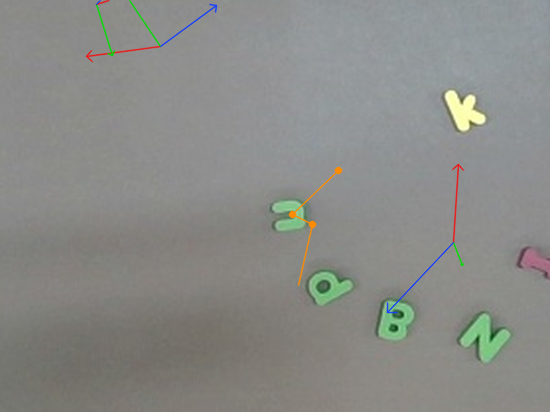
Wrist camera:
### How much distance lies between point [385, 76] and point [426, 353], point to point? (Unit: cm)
22.5

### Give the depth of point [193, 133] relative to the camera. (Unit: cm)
60.5

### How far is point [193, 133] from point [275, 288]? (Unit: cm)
14.0

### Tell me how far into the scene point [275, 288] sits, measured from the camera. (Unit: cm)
61.6

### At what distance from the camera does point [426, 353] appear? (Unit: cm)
61.8

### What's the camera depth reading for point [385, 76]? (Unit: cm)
59.4

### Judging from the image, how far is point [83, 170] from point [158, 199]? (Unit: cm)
6.5

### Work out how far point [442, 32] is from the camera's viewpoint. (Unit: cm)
58.9

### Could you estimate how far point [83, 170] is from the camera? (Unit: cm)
61.2

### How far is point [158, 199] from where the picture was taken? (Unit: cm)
61.2

